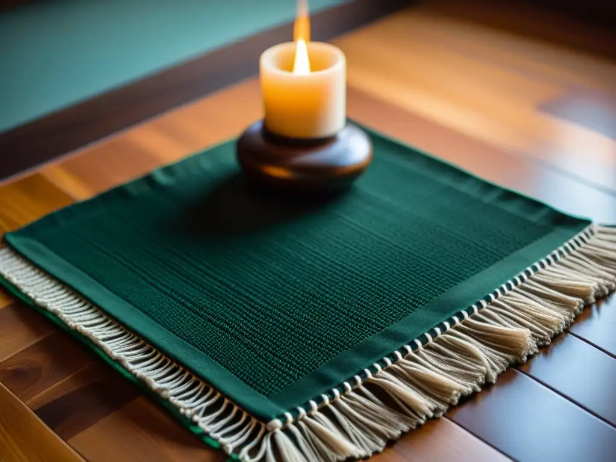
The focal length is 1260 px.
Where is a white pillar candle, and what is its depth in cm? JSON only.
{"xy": [304, 90], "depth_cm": 98.4}
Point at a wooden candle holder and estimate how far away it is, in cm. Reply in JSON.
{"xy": [304, 159], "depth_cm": 99.4}
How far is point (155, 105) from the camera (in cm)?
122.3
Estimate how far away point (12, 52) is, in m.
1.132
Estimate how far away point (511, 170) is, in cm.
108.1
